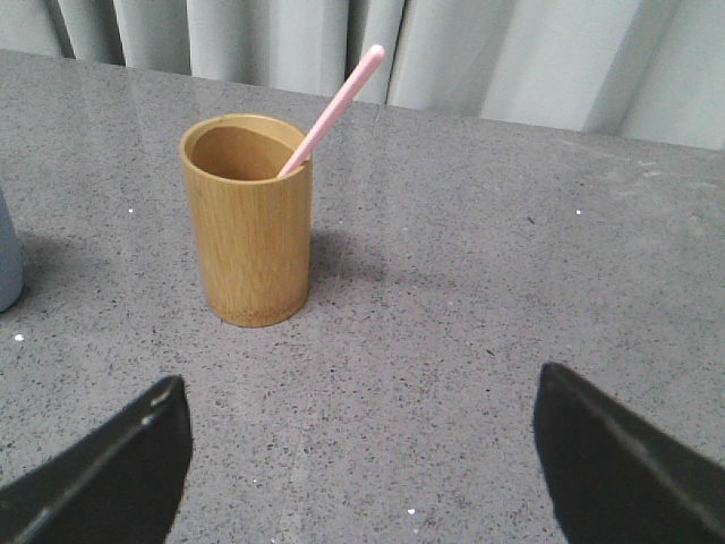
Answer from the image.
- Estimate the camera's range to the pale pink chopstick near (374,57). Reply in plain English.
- The pale pink chopstick near (374,57) is at a depth of 268 millimetres.
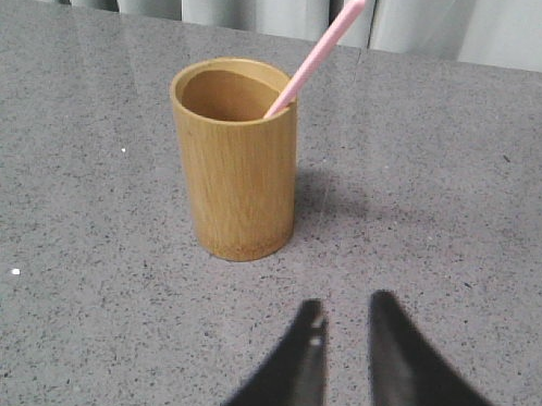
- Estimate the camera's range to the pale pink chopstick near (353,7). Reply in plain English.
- The pale pink chopstick near (353,7) is at a depth of 271 millimetres.
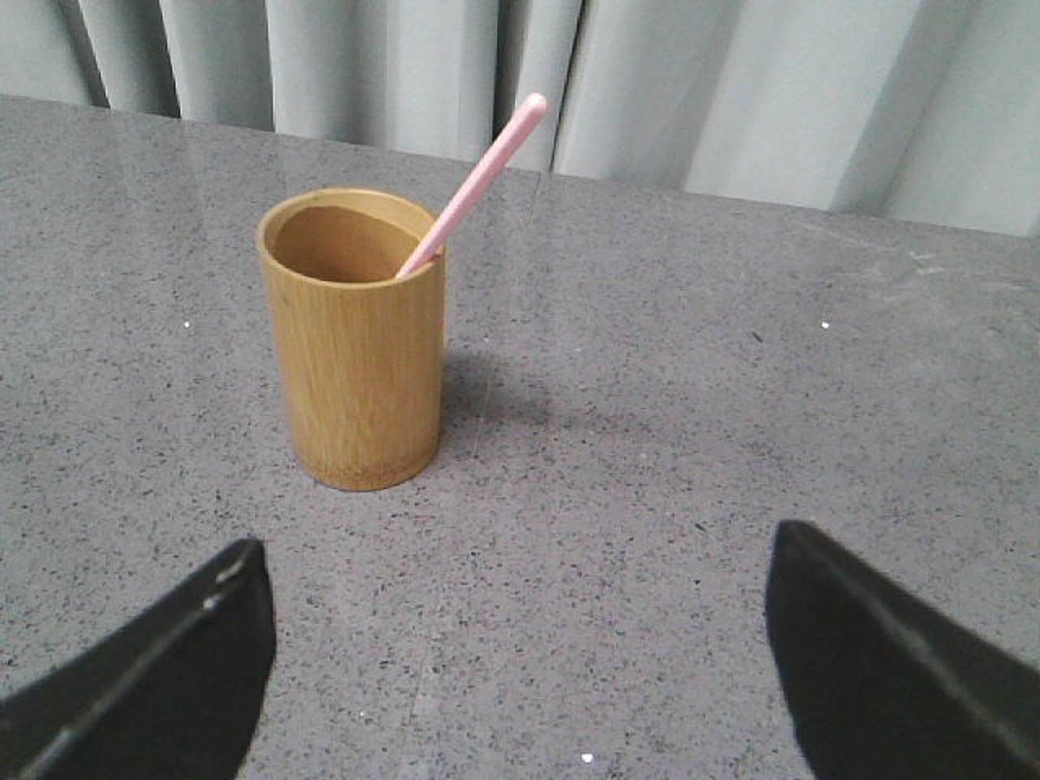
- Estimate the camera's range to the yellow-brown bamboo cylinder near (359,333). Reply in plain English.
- The yellow-brown bamboo cylinder near (359,333) is at a depth of 335 millimetres.
